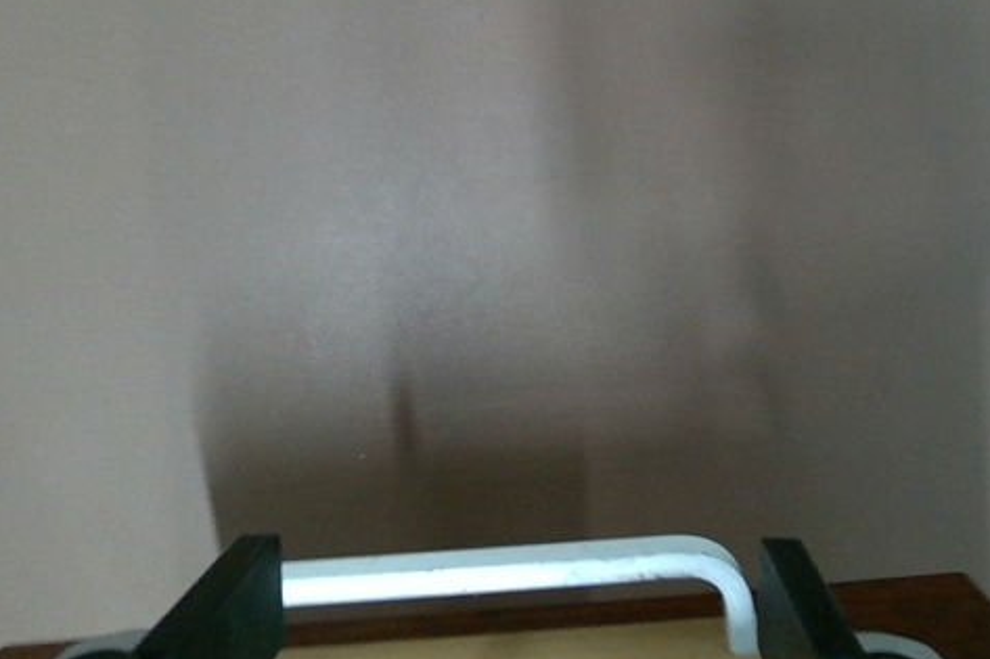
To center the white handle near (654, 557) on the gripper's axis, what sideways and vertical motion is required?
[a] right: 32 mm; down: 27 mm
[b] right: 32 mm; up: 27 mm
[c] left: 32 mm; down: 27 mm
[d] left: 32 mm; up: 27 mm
[a] right: 32 mm; down: 27 mm
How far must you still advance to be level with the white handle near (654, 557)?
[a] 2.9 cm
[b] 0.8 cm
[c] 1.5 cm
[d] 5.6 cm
[d] 5.6 cm
